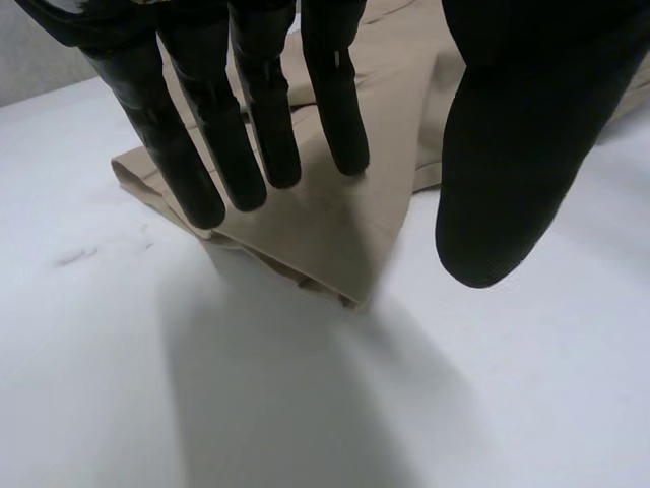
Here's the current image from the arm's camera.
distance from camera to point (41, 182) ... 44.2cm.
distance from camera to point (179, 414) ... 26.5cm.
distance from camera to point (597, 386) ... 25.8cm.
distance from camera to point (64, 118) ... 54.9cm.
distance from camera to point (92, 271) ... 35.4cm.
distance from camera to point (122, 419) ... 26.6cm.
